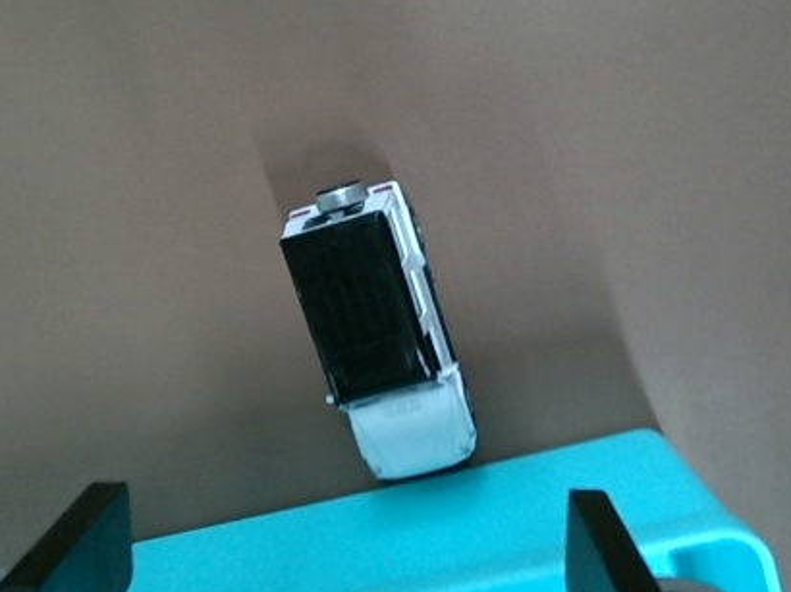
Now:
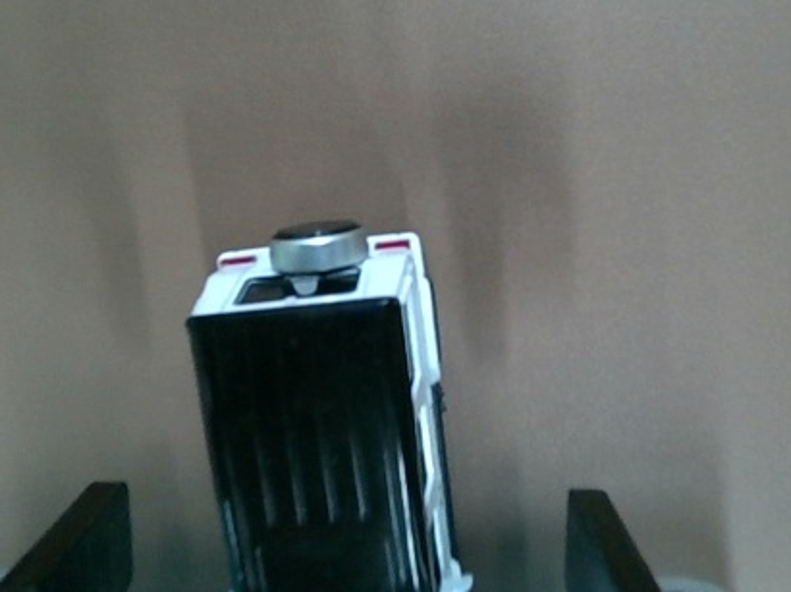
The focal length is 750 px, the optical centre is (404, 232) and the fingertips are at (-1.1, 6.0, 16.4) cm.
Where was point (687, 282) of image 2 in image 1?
[571, 191]
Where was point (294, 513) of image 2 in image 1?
[352, 332]
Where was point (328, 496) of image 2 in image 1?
[368, 321]
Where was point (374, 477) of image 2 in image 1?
[388, 307]
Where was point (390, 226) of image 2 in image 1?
[385, 179]
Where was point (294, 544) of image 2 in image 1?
[354, 348]
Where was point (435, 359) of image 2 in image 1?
[418, 250]
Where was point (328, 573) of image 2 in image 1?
[373, 361]
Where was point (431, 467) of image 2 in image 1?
[424, 305]
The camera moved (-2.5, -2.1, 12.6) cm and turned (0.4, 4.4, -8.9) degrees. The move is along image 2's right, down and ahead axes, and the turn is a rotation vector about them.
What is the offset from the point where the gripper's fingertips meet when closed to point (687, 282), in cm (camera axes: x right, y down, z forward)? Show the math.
Match in image 1: (571, 191)
Lens distortion: small
Corrected for the turn = (571, 191) rotated by (-0.4, -4.4, 8.9) degrees = (515, 218)
Shift in x = 515 - 687 = -172 px
Pixels from centre = 515 - 404 = 111 px
Depth = (focal length * move right - pixels from centre * move ahead) / shift = (750 * (-2.5) - 111 * 12.6) / (-172) = (-1875 - 1398.6) / (-172) = -3273.6 / (-172) = 19.0 cm
Right of the camera = (x - centre x) * depth / focal length = (687 - 404) * 19.0 / 750 = 7.2 cm
Down from the camera = (y - centre y) * depth / focal length = (282 - 232) * 19.0 / 750 = 1.3 cm
From the fingertips = (right, down, depth) - fingertips = (7.2, 1.3, 19.0) - (-1.1, 6.0, 16.4) = (8.3, -4.7, 2.6) cm
Between the fingers? no
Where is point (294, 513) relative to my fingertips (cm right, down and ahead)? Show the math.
Match in image 1: (352, 332)
Lens distortion: small
Corrected for the turn = (352, 332) rotated by (-0.4, -4.4, 8.9) degrees = (278, 324)
Shift in y = 324 - 513 = -189 px
Pixels from centre = 324 - 232 = 92 px
Depth = (focal length * move down - pixels from centre * move ahead) / shift = (750 * (-2.1) - 92 * 12.6) / (-189) = (-1575 - 1159.2) / (-189) = -2734.2 / (-189) = 14.5 cm
Right of the camera = (x - centre x) * depth / focal length = (294 - 404) * 14.5 / 750 = -2.1 cm
Down from the camera = (y - centre y) * depth / focal length = (513 - 232) * 14.5 / 750 = 5.4 cm
From the fingertips = (right, down, depth) - fingertips = (-2.1, 5.4, 14.5) - (-1.1, 6.0, 16.4) = (-1.0, -0.6, -1.9) cm
Between the fingers? yes
